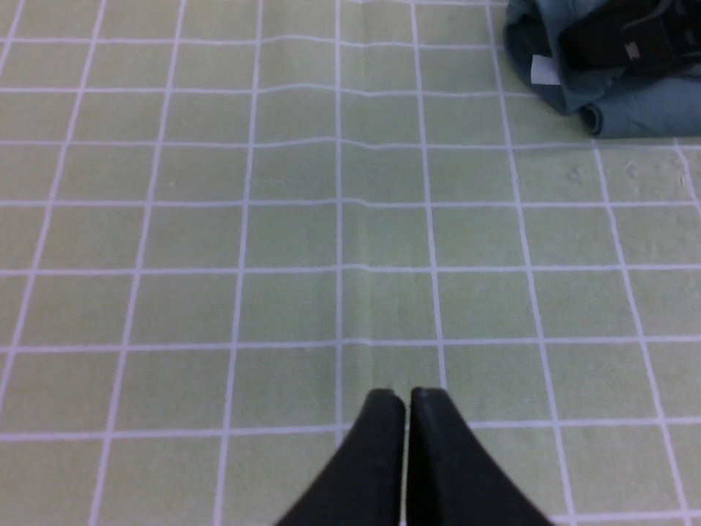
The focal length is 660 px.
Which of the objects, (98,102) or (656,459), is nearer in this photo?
(656,459)

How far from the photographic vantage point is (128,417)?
0.28m

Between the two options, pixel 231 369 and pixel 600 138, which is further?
pixel 600 138

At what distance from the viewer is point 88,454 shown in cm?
27.7

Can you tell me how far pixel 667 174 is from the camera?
34.9 cm

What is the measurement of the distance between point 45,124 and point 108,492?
201mm

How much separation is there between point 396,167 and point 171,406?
0.16 m

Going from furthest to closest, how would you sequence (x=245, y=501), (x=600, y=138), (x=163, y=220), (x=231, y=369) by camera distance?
(x=600, y=138)
(x=163, y=220)
(x=231, y=369)
(x=245, y=501)

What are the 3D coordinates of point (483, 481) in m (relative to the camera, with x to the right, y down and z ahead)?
(0.017, 0.028, 0.083)

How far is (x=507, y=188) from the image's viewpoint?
1.130ft

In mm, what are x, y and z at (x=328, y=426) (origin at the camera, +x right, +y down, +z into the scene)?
(-9, 70, 281)

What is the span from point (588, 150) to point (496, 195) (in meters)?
0.06

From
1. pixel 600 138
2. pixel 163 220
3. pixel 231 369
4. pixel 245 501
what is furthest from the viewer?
pixel 600 138

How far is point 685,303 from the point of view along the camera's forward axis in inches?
12.22

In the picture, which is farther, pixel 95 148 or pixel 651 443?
pixel 95 148

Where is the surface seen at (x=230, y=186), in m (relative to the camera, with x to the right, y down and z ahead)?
(-0.061, -0.039, 0.344)

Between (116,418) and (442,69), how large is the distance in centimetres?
25.7

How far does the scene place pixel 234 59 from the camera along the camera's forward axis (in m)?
0.39

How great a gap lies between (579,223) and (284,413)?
0.577ft

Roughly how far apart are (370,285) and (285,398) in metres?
0.07

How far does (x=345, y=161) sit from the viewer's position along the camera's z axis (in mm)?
351

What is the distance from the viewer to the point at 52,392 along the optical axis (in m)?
0.29

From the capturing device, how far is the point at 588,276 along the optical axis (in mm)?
318
